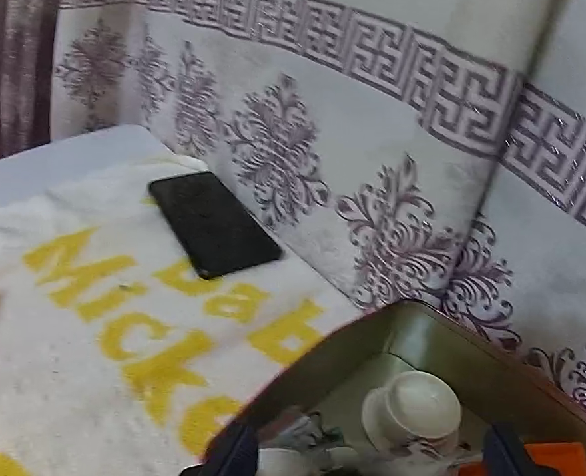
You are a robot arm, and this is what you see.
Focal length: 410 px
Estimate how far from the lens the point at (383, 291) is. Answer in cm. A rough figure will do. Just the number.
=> 28
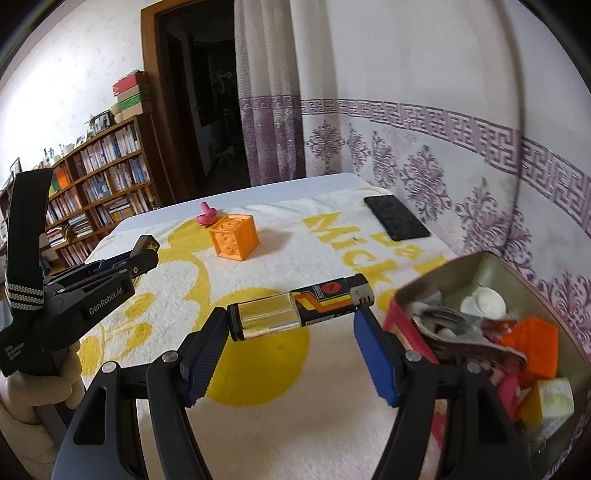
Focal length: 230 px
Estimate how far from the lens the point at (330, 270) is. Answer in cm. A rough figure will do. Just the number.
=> 30
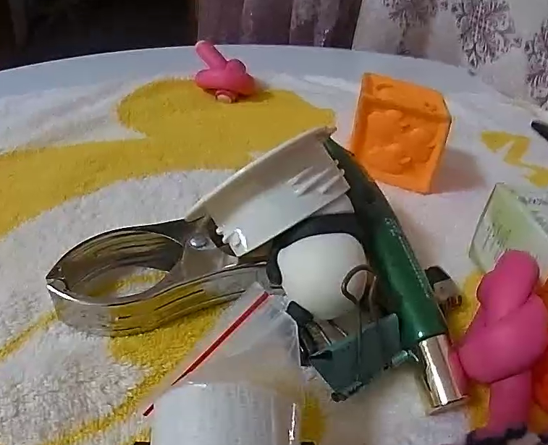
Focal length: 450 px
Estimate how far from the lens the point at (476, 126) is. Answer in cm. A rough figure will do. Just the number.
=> 39
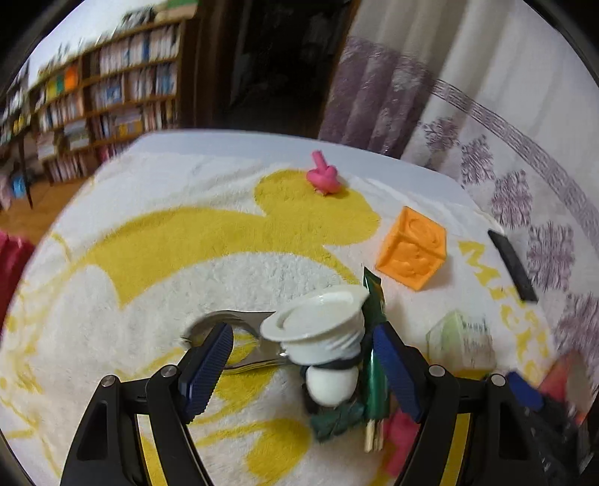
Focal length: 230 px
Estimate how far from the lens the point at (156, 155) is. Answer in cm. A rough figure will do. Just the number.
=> 29
